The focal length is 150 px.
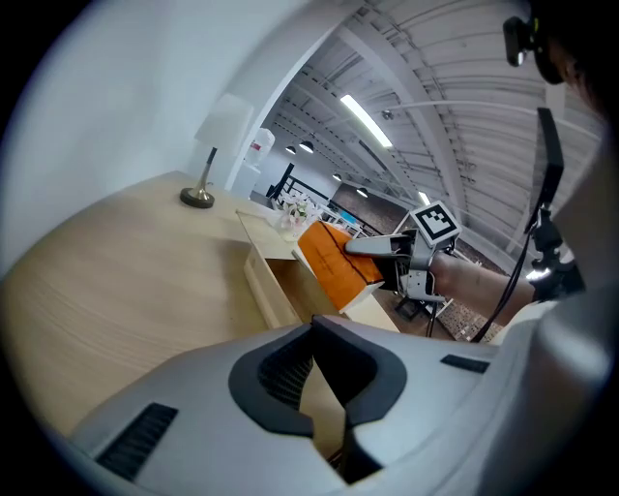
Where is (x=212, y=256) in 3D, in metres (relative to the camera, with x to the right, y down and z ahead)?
(-0.230, 0.022, 0.303)

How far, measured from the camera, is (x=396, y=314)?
2.473 m

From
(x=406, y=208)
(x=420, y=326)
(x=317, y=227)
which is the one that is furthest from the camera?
(x=406, y=208)

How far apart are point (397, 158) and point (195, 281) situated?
14.494 feet

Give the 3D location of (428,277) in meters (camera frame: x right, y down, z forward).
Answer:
(0.186, 0.048, 0.191)

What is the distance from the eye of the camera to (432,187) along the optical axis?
307.6cm

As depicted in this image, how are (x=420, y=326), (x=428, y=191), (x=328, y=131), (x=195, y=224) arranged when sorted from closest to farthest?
(x=195, y=224) < (x=420, y=326) < (x=428, y=191) < (x=328, y=131)

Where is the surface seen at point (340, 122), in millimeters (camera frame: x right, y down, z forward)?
(751, -3101, 2953)

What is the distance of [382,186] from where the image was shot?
15.341ft

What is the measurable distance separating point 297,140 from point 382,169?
10.624ft

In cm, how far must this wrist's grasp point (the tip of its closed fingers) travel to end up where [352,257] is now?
14.7

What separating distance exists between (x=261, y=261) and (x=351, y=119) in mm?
3860

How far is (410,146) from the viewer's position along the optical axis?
7.825ft

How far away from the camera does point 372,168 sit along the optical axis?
4381 mm

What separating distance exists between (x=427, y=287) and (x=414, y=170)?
4267 mm

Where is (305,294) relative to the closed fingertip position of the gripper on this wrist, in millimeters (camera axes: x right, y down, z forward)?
(-21, 55, 217)

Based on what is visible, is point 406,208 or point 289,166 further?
point 406,208

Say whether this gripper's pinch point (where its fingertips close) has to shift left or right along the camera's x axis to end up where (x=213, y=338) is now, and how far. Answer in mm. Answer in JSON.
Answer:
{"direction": "left", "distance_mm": 152}

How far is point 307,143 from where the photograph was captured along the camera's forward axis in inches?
152.80

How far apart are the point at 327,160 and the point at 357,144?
155.6 centimetres

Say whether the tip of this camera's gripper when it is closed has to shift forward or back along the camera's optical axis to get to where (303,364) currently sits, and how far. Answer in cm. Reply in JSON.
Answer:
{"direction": "back", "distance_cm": 2.3}

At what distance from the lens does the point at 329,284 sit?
236mm

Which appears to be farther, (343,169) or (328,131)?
(343,169)

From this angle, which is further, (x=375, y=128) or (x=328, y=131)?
(x=328, y=131)

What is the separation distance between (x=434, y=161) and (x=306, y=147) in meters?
3.501

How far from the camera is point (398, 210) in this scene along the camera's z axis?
4527 mm

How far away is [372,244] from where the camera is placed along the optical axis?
224mm
